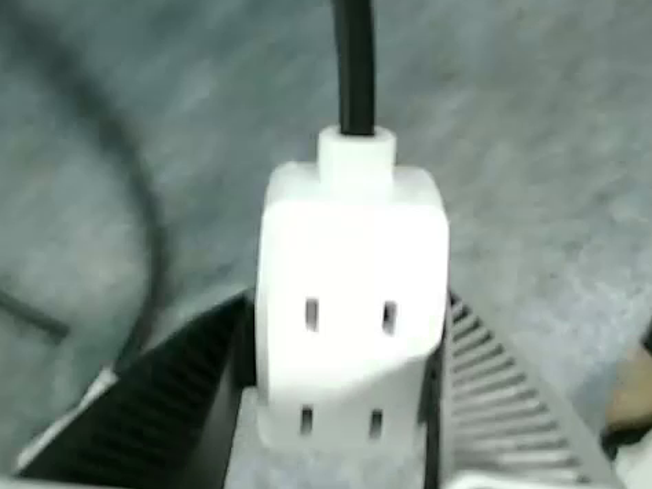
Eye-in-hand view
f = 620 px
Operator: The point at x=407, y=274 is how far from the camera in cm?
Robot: 10.7 cm
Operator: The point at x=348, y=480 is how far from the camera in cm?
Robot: 21.1 cm
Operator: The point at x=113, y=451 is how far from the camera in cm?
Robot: 8.5 cm
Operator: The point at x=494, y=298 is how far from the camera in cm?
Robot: 18.0 cm
